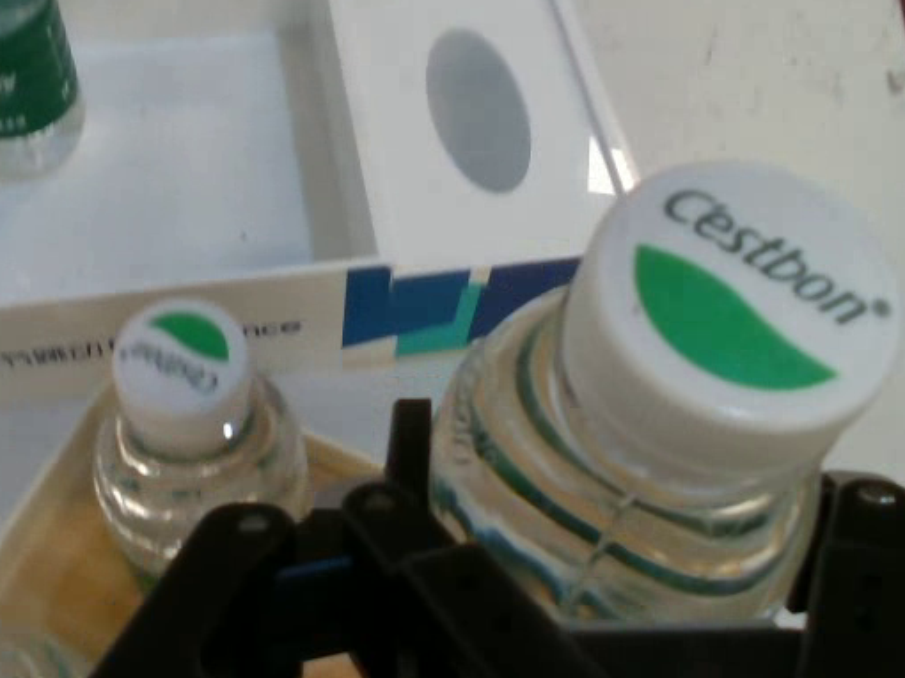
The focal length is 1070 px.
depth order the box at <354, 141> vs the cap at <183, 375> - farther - the box
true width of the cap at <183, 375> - 3.0 cm
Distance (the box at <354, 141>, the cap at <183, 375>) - 20.2 cm
